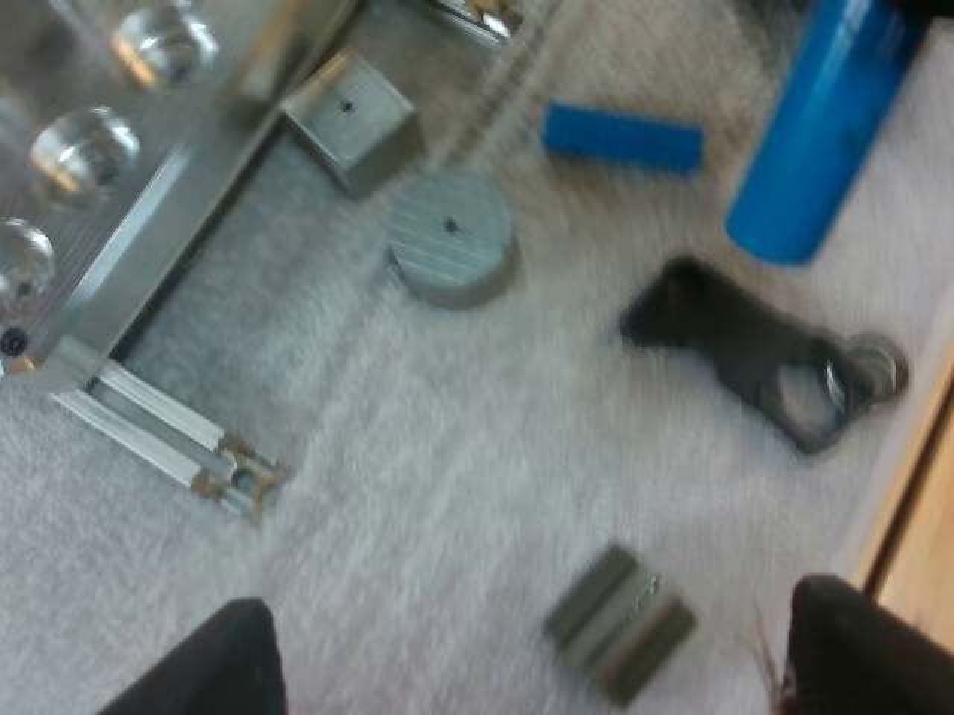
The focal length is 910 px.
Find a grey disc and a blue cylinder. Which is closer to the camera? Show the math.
Grey disc: at (452, 239), depth ~ 34.9 cm
Blue cylinder: at (859, 48), depth ~ 14.3 cm
Depths: 14.3 < 34.9
Answer: blue cylinder
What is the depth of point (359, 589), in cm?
34.7
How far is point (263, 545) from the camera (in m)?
0.354
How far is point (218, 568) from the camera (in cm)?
35.3
